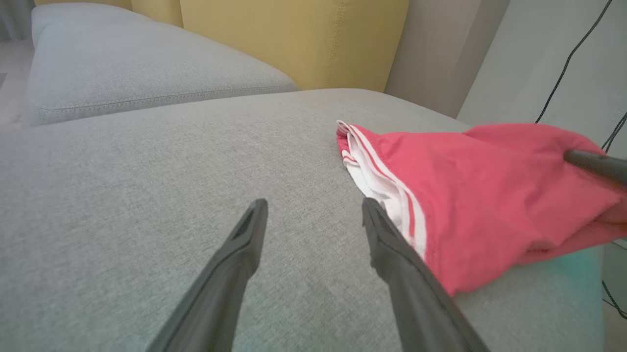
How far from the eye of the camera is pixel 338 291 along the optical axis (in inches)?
5.20

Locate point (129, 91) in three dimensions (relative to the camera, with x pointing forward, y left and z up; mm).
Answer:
(419, 331, 173)

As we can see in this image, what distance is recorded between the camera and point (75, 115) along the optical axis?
0.370 metres

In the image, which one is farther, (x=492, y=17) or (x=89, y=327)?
(x=492, y=17)

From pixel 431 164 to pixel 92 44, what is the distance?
852 mm

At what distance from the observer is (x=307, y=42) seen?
2.125 feet

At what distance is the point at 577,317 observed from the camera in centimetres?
15.5

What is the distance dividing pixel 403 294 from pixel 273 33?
856 millimetres

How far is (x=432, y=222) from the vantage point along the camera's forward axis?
0.157 m

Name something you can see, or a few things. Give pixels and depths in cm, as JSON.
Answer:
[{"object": "yellow backrest", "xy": [294, 39], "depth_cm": 68.3}, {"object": "garment", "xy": [480, 196], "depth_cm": 18.3}]

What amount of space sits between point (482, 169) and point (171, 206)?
0.243 meters

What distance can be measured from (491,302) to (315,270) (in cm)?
11.8

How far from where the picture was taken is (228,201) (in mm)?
166

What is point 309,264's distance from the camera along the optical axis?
0.461ft

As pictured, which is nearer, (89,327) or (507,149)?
(89,327)

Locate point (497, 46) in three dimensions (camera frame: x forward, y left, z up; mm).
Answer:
(771, -614, 470)

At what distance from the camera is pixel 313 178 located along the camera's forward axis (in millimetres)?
205

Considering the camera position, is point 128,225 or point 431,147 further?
point 431,147
